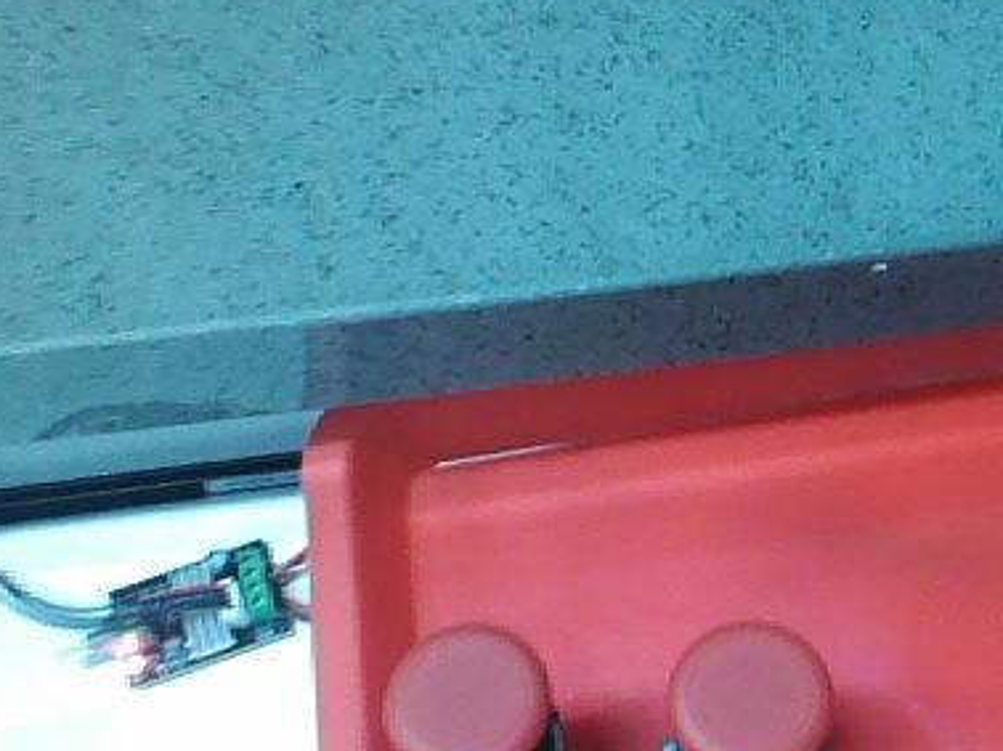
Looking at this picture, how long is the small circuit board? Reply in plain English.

The span of the small circuit board along its longest direction is 5.9 cm.

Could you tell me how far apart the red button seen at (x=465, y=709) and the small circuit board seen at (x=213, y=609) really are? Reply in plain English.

The vector from the red button seen at (x=465, y=709) to the small circuit board seen at (x=213, y=609) has a length of 12.9 cm.

